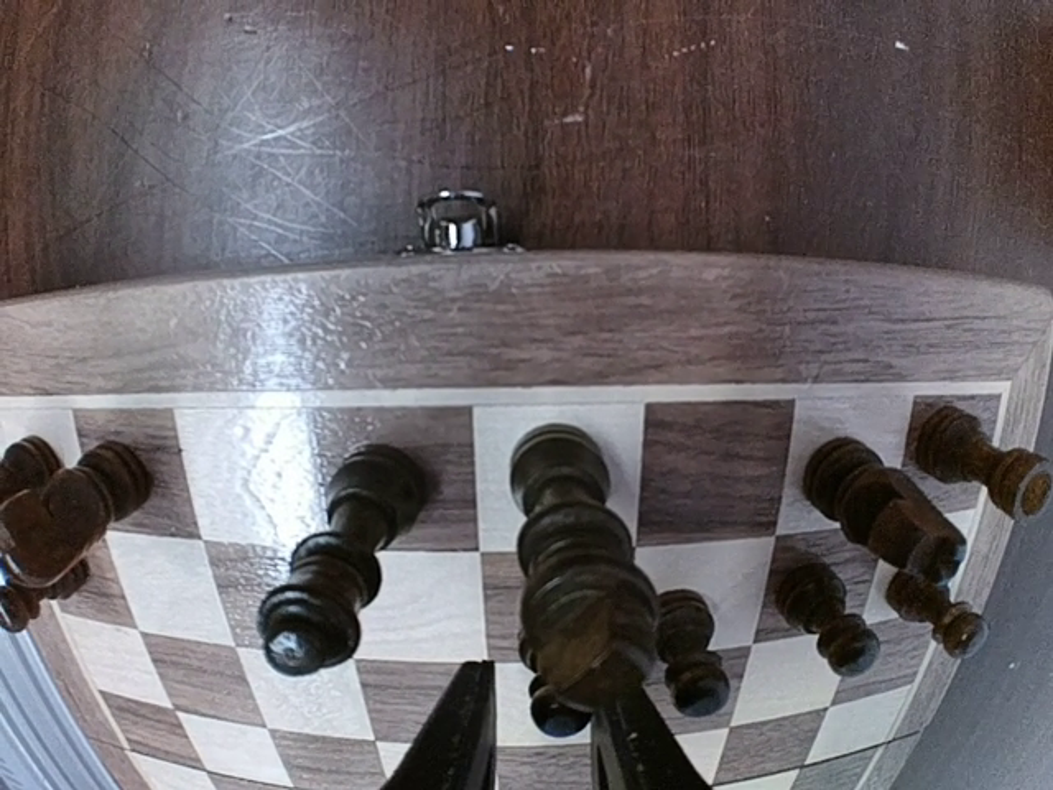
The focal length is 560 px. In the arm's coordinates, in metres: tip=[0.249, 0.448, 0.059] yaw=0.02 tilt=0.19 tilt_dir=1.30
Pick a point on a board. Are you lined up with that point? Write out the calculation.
Board: pixel (708, 369)
Going straight down, the gripper lands at: (544, 689)
Error right in the image ≈ 0.031 m
Error up in the image ≈ 0.055 m
Image right, in the arm's axes = (cos(yaw), sin(yaw)) = (cos(0.02), sin(0.02)) = (1.000, 0.020)
Image up, in the arm's axes = (-sin(yaw), cos(yaw)) = (-0.020, 1.000)
Move = error right × image right + error up × image up = 0.031 × (1.000, 0.020) + 0.055 × (-0.020, 1.000) = (0.030, 0.056) m
Target = tip + move = (0.249, 0.448) + (0.030, 0.056) = (0.279, 0.504) m
Length of the move = √(0.030² + 0.056²) = 0.064 m
Lined up (within 0.02 m)? 0.064 ≥ 0.02, so no
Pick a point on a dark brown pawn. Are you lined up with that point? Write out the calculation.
Dark brown pawn: pixel (918, 601)
Going straight down, the gripper lands at: (544, 689)
Error right in the image ≈ 0.090 m
Error up in the image ≈ 0.000 m
Image right, in the arm's axes = (cos(yaw), sin(yaw)) = (cos(0.02), sin(0.02)) = (1.000, 0.020)
Image up, in the arm's axes = (-sin(yaw), cos(yaw)) = (-0.020, 1.000)
Move = error right × image right + error up × image up = 0.090 × (1.000, 0.020) + 0.000 × (-0.020, 1.000) = (0.090, 0.002) m
Target = tip + move = (0.249, 0.448) + (0.090, 0.002) = (0.339, 0.450) m
Length of the move = √(0.090² + 0.002²) = 0.090 m
Lined up (within 0.02 m)? 0.090 ≥ 0.02, so no
